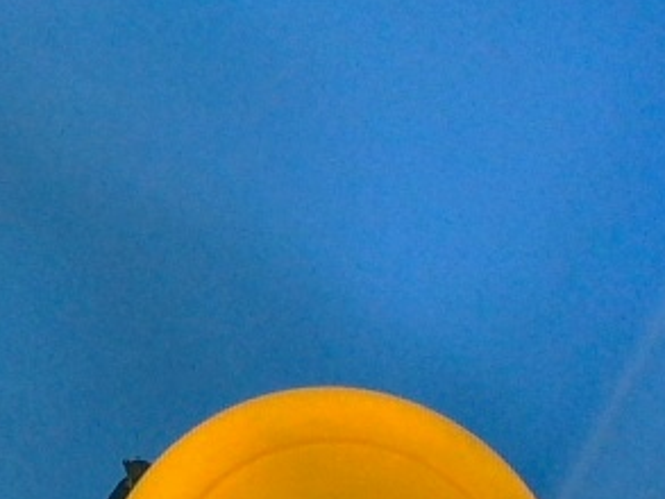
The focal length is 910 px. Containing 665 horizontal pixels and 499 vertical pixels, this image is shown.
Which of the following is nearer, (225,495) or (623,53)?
(225,495)

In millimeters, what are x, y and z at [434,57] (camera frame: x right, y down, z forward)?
(18, -35, 175)

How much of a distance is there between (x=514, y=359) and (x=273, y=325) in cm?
4.2

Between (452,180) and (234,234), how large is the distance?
42mm

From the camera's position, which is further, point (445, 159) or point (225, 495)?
point (445, 159)

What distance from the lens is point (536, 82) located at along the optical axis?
17.9 centimetres

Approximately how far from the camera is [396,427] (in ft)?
0.235

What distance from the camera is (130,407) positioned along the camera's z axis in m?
0.138

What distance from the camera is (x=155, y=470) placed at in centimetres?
7.1

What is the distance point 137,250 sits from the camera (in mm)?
147

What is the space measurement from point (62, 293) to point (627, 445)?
94 millimetres

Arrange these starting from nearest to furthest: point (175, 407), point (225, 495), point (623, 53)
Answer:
point (225, 495), point (175, 407), point (623, 53)

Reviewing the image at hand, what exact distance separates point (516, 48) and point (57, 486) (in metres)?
0.116

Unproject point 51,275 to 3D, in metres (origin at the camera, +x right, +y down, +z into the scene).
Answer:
(-0.045, 0.004, 0.142)

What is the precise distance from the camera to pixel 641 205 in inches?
6.92

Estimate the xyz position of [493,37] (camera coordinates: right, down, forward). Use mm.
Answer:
(30, -40, 180)

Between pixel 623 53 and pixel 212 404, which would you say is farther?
pixel 623 53

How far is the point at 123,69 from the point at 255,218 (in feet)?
0.116

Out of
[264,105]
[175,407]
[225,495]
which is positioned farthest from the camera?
[264,105]

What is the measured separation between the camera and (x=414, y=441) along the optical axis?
0.071 meters

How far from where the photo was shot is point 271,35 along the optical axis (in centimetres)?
16.7

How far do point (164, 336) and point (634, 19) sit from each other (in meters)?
0.114

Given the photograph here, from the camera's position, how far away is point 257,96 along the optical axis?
0.162m
